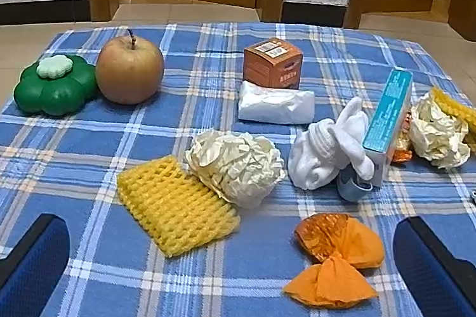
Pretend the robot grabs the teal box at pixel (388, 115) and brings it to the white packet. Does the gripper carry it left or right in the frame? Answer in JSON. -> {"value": "left"}
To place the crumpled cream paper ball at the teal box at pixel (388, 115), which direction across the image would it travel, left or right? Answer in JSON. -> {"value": "right"}
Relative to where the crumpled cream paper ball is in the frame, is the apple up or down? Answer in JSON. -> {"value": "up"}
